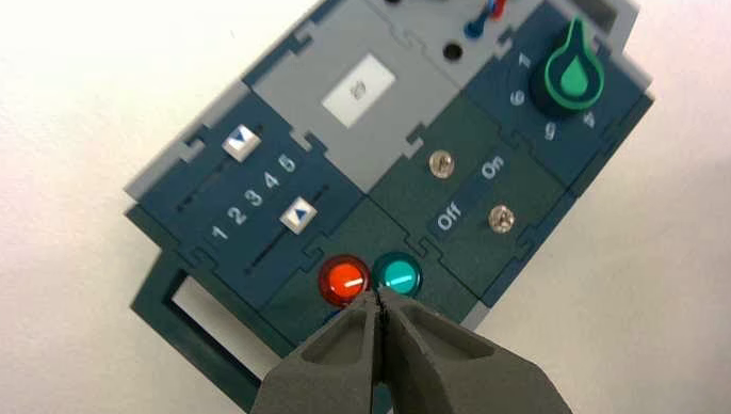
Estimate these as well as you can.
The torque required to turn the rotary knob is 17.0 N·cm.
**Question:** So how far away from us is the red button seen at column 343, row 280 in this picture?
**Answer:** About 275 millimetres

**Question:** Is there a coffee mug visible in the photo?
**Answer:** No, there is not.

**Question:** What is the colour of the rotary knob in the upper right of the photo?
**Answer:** The rotary knob is green.

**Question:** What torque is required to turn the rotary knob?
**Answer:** 17.0 N·cm

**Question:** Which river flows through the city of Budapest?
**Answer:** The Danube

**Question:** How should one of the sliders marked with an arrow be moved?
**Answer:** Grip the slider gently and move it smoothly along its slot without forcing it sideways.

